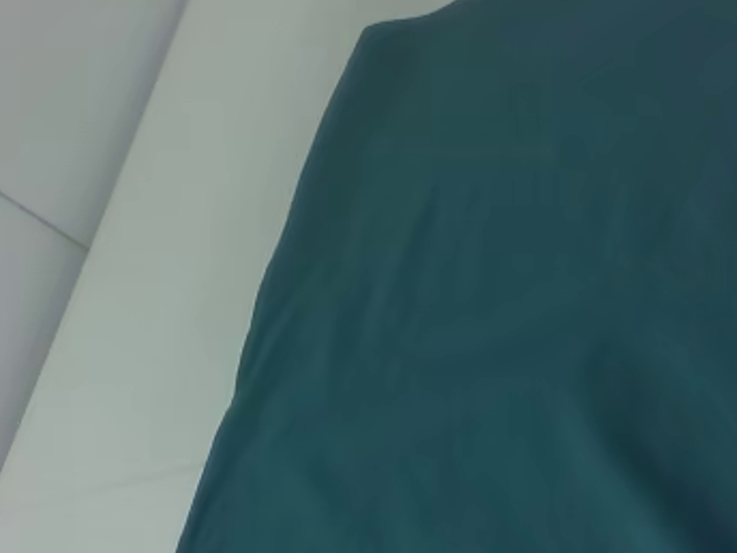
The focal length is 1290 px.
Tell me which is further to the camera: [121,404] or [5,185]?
[5,185]

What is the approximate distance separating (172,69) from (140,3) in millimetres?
68

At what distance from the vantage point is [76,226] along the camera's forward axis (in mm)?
977

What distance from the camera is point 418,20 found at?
742 millimetres

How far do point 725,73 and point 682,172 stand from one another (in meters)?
0.04

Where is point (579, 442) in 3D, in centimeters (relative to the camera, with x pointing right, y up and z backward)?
(7.6, -6.0, -46.7)

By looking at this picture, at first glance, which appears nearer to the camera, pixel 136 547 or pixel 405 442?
pixel 405 442

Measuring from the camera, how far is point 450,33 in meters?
0.71

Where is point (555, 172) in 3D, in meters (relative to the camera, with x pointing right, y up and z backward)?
(0.081, 0.045, -0.571)

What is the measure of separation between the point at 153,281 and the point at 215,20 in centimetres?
26.4

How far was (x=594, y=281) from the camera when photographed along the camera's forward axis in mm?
511

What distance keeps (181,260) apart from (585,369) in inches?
15.71

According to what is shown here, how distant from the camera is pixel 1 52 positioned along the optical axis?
0.97 metres

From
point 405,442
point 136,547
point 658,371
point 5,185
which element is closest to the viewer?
point 658,371

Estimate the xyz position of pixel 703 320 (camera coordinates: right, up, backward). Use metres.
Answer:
(0.116, -0.016, -0.457)

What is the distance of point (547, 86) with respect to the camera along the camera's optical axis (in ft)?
2.01

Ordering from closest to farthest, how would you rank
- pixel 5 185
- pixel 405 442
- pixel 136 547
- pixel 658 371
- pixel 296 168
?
pixel 658 371
pixel 405 442
pixel 136 547
pixel 296 168
pixel 5 185

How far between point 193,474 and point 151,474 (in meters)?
0.05

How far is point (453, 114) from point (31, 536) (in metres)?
0.37

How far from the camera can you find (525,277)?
54.5cm

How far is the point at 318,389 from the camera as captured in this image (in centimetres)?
61.9

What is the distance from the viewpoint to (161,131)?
0.98 m

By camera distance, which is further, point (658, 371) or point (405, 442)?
point (405, 442)
